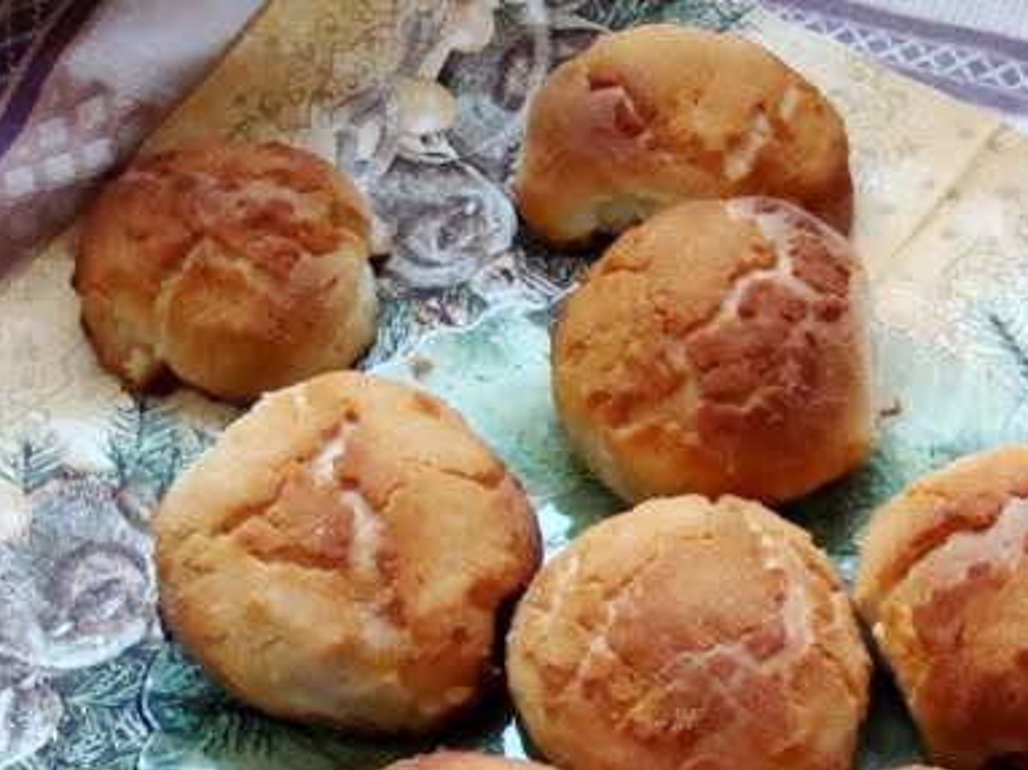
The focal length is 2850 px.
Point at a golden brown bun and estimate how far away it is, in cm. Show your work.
Pixel: (344, 556)
Edge pixels: (157, 559), (538, 548)
Size in the image = sqrt((538 - 157)**2 + (559 - 548)**2) = 381 px
Actual size ~ 7.8 cm
Distance = focal length * actual size / size in the image = 2850 * 7.8 / 381 = 58.3 cm
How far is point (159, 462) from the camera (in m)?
0.647
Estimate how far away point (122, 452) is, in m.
0.648
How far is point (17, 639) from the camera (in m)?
0.616
